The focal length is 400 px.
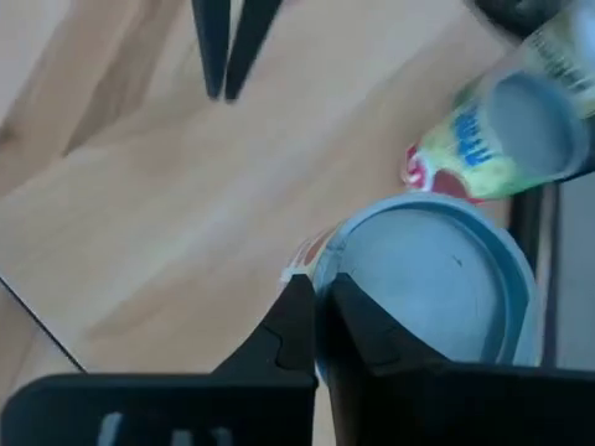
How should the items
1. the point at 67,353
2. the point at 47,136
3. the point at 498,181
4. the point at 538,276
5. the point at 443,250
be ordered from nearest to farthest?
the point at 443,250, the point at 67,353, the point at 498,181, the point at 47,136, the point at 538,276

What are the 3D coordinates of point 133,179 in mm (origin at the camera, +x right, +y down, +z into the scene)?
(-92, -25, 218)

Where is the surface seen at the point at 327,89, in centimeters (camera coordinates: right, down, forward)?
(2.0, -9.0, 27.1)

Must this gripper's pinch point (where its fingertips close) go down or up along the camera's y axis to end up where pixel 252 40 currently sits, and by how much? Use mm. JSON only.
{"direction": "up", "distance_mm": 75}

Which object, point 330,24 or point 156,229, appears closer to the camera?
point 156,229

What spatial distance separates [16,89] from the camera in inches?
9.94

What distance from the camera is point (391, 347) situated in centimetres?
6.6

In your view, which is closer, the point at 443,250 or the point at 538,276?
the point at 443,250

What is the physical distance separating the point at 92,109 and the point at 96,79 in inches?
0.91

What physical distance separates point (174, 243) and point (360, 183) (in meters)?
0.123

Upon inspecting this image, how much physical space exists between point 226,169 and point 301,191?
4.8 centimetres

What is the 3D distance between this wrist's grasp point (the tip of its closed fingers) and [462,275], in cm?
4.2

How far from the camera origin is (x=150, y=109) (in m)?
0.230

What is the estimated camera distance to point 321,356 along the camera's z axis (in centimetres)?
8.7

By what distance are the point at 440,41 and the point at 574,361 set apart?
27.1 centimetres

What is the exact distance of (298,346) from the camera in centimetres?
6.5

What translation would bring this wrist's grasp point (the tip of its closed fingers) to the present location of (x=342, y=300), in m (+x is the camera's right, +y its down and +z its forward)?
(0.006, -0.003, -0.024)

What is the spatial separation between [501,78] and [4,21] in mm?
315

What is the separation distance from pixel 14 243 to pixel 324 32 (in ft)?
0.767

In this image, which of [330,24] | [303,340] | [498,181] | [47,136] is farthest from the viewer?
[330,24]

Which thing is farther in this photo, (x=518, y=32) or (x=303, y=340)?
(x=518, y=32)

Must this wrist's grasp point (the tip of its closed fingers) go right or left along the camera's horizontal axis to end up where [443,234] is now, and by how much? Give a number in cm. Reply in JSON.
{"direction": "right", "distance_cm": 3.6}

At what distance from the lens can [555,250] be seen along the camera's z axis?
13.33 inches

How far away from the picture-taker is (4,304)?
0.732 feet

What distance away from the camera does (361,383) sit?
6.4cm

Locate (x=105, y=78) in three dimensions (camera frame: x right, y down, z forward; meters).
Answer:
(-0.135, -0.102, 0.272)

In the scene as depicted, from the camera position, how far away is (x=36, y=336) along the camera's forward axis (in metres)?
0.225
